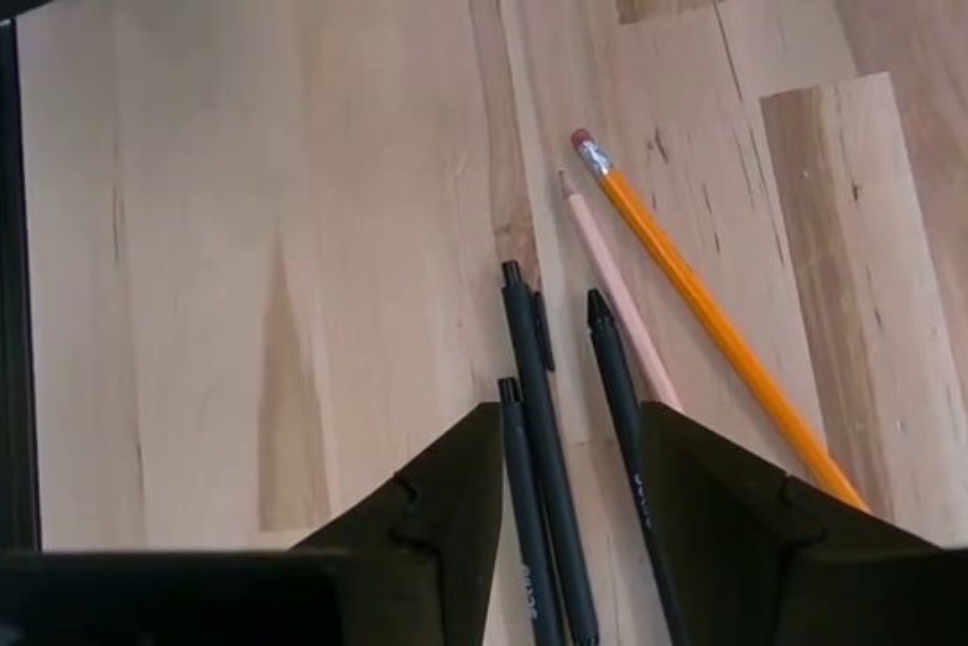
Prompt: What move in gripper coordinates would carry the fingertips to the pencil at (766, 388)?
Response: Right 2.8 inches, down 1.3 inches, forward 3.2 inches

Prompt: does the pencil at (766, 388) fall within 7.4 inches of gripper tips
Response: Yep

